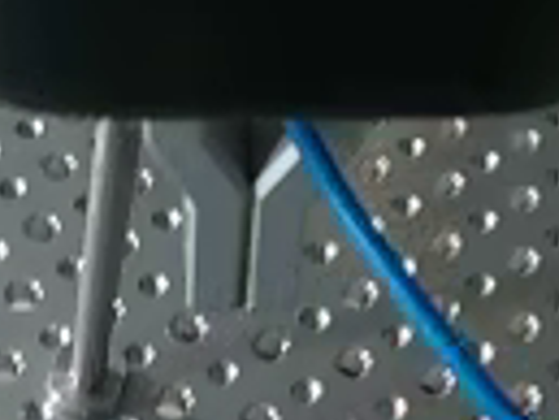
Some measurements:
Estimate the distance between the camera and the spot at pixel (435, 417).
31.1 centimetres
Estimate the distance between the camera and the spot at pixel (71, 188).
33.0 centimetres
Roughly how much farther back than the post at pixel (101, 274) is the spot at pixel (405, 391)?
5.8 centimetres
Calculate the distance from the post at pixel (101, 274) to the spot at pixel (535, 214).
14.0 centimetres
